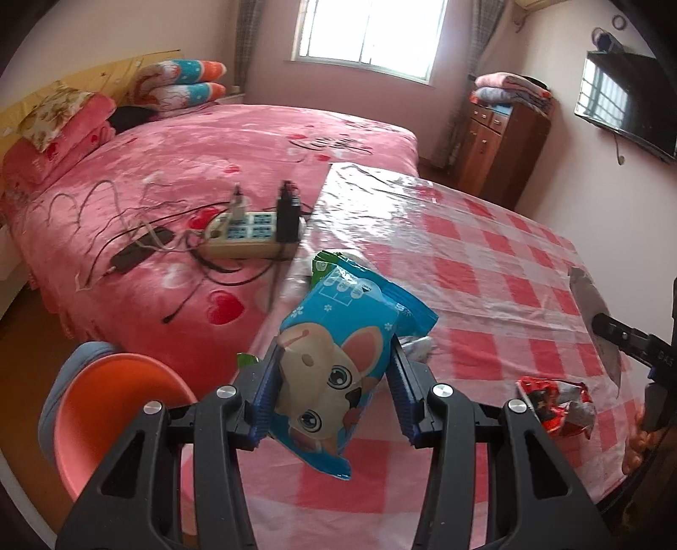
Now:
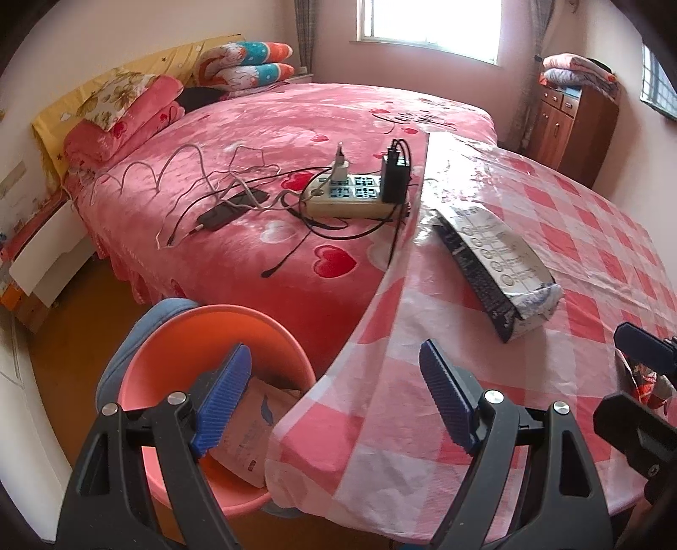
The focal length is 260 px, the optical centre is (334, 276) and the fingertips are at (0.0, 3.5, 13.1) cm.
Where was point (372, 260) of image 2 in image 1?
[260, 305]
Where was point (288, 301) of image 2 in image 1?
[183, 347]
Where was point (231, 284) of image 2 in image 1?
[138, 329]
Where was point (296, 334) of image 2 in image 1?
[188, 381]
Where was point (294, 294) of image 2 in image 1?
[188, 341]
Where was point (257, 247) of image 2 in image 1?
[159, 292]
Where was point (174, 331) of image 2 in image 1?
[91, 377]
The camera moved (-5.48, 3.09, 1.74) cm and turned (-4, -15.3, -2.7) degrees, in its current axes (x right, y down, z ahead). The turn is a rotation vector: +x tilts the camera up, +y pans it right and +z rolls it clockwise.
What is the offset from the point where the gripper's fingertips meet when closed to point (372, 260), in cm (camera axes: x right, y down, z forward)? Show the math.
Match in image 1: (260, 305)
Lens distortion: too large to triangulate
Depth ≈ 32.5 cm
Right of the camera = (x - centre x) · depth / focal length = (372 - 334) · 32.5 / 260 = 4.8 cm
Down from the camera = (y - centre y) · depth / focal length = (260 - 276) · 32.5 / 260 = -2.0 cm
From the fingertips = (right, down, depth) - fingertips = (4.8, -2.0, 32.5) - (0.0, 3.5, 13.1) = (4.8, -5.5, 19.4) cm
Would closing now pinch that exact spot? no
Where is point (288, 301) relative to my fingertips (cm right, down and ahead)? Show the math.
Match in image 1: (183, 347)
Lens distortion: too large to triangulate
Depth ≈ 30.5 cm
Right of the camera = (x - centre x) · depth / focal length = (288 - 334) · 30.5 / 260 = -5.4 cm
Down from the camera = (y - centre y) · depth / focal length = (301 - 276) · 30.5 / 260 = 2.9 cm
From the fingertips = (right, down, depth) - fingertips = (-5.4, 2.9, 30.5) - (0.0, 3.5, 13.1) = (-5.4, -0.6, 17.4) cm
Would closing now pinch that exact spot? no
